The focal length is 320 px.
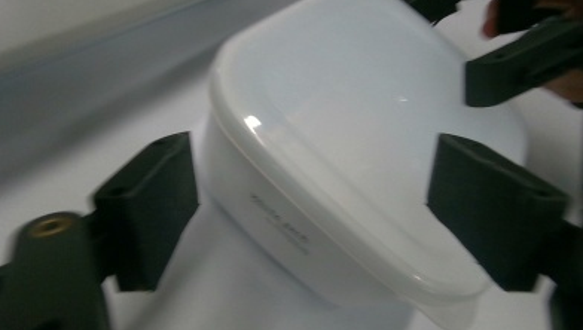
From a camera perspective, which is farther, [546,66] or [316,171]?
[546,66]

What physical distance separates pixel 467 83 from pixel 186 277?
13.9 cm

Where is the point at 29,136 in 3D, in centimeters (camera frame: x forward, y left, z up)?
(12.8, 10.5, 1.2)

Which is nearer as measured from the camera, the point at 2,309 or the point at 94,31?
the point at 2,309

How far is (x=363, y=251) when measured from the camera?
8.9 centimetres

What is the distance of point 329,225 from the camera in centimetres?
9.0

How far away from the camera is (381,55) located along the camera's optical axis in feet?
0.453

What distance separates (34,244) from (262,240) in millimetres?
81

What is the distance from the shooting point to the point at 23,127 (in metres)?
0.129

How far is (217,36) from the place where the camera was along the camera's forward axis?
19.3 cm

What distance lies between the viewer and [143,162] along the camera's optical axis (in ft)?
0.279

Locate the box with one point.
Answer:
[348,138]

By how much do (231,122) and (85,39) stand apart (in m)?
0.110

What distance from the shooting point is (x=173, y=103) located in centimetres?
16.0

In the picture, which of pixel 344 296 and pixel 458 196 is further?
pixel 344 296

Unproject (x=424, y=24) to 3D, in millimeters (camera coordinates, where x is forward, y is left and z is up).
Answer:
(164, -68, 72)

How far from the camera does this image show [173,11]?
18.6 centimetres

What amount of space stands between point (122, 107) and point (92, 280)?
112 millimetres
